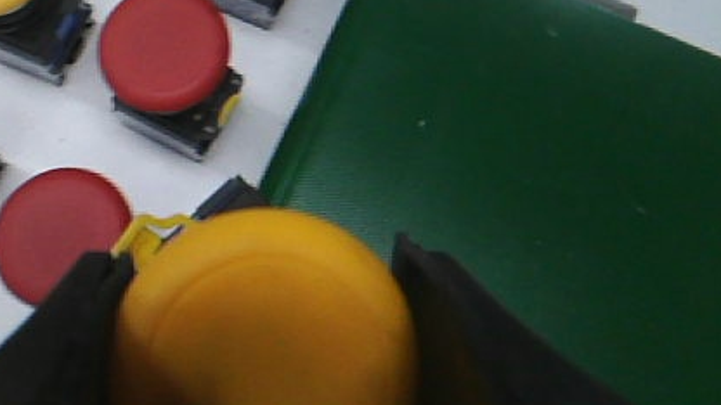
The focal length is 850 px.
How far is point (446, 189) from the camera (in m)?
0.237
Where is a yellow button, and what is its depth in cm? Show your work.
Position in the image: (266, 369)
Endpoints: (111, 375), (415, 375)
Size in pixels = 415 − 111 = 304 px
True size ≈ 3.8 cm
Depth = focal length × true size ÷ size in pixels = 850 × 3.8 ÷ 304 = 10.6 cm
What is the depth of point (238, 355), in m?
0.103
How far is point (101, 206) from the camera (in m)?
0.229
